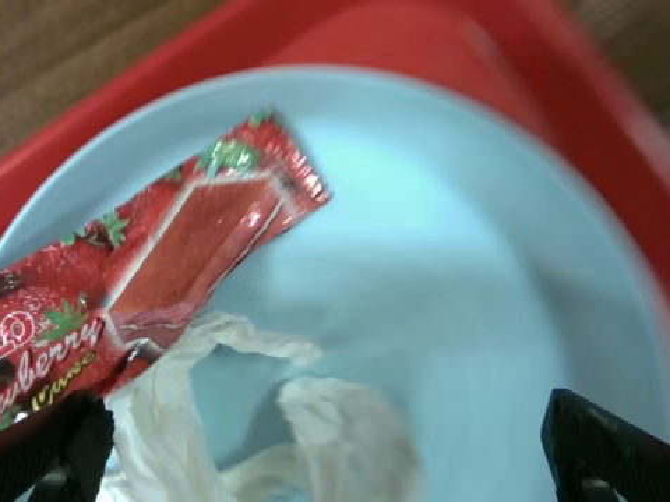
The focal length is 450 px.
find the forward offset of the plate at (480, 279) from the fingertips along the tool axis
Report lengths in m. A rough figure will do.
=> roughly 0.04 metres
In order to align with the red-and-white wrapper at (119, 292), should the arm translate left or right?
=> left
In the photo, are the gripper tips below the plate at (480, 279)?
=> yes
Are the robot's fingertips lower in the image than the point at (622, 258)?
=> yes
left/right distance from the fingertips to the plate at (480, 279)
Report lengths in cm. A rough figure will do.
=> right: 4 centimetres
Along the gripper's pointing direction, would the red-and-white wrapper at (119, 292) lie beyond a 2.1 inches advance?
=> no
